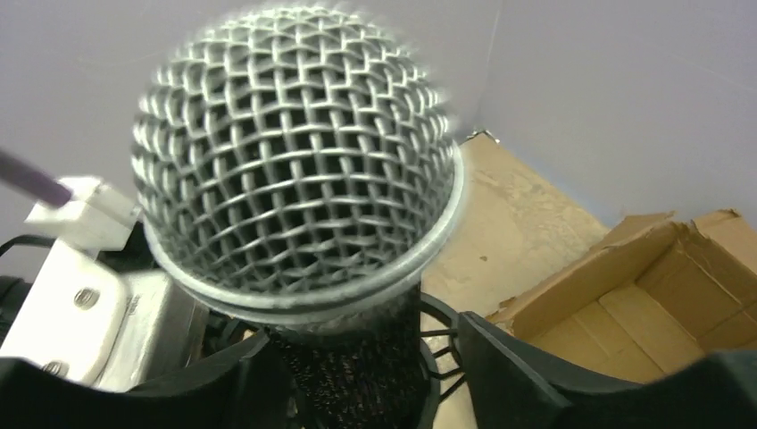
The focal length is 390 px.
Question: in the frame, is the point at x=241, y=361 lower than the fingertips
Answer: Yes.

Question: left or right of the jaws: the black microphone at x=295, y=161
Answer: Left, that's it.

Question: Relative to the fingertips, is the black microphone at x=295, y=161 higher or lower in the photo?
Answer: The black microphone at x=295, y=161 is higher in the photo.

